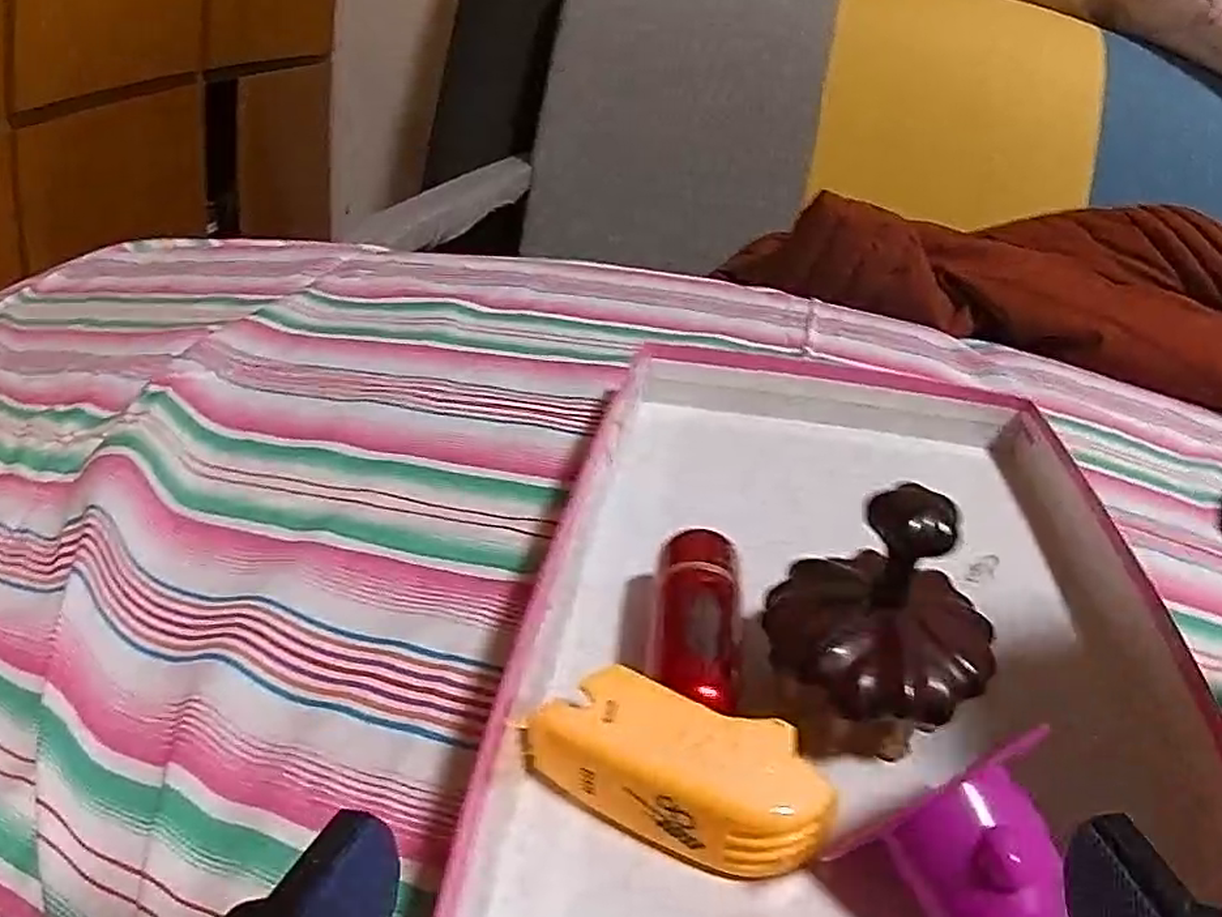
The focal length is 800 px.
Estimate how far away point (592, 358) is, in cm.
40.8
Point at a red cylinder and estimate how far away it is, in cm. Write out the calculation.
Location: (700, 608)
Edge pixels: (655, 618), (737, 622)
Apparent size = √((737 − 655)² + (622 − 618)²) = 82 px
Physical size ≈ 2.2 cm
Depth = focal length × physical size / apparent size = 800 × 2.2 / 82 = 21.5 cm
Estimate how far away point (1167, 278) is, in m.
0.636
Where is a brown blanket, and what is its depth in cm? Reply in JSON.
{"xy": [1103, 293], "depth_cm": 53.7}
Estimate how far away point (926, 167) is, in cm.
92.3
